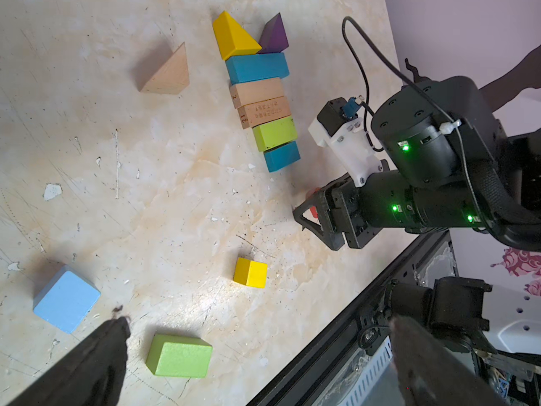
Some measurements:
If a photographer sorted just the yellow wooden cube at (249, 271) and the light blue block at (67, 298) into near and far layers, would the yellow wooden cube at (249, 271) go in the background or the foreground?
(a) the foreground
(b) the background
b
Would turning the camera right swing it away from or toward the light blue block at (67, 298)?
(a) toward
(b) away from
b
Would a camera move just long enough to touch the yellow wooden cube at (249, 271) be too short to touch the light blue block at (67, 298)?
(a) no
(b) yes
a
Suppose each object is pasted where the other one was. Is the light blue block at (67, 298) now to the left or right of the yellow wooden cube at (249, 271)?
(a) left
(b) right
b
